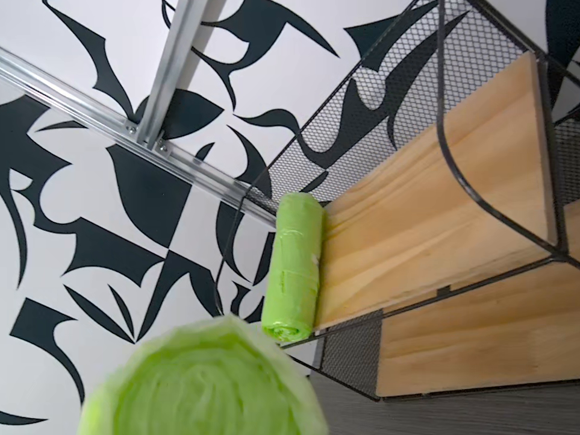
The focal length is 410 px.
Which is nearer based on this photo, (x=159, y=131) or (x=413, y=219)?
(x=413, y=219)

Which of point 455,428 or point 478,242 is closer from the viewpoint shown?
point 478,242

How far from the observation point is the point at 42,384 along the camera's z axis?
51.0cm

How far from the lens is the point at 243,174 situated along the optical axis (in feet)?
2.40

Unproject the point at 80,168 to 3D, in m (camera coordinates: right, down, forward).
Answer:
(-0.353, -0.076, 0.638)

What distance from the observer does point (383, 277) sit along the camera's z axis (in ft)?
1.11

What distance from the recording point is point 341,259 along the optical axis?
40.3 cm

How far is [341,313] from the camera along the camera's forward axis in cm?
36.3

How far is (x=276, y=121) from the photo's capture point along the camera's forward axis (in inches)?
23.94

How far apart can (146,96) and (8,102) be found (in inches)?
9.14

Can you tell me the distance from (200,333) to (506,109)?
297mm

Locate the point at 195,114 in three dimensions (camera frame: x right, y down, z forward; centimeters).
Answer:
(-15.3, -14.8, 63.7)

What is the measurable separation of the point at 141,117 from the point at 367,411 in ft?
1.78

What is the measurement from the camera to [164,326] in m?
0.63

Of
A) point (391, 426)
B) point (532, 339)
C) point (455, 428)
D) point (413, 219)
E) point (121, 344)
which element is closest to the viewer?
point (413, 219)

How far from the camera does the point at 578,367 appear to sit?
0.35 metres

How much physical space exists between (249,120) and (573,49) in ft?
1.19

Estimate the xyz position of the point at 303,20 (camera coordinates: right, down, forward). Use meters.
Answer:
(0.009, -0.199, 0.482)

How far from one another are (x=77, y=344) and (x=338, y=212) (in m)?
0.42

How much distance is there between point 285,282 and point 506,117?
0.21m

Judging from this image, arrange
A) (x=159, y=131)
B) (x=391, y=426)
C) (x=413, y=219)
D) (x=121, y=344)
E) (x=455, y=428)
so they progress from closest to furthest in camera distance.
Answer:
(x=413, y=219)
(x=455, y=428)
(x=391, y=426)
(x=121, y=344)
(x=159, y=131)

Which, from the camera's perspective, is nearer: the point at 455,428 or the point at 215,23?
the point at 455,428

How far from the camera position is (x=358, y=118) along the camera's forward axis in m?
0.57
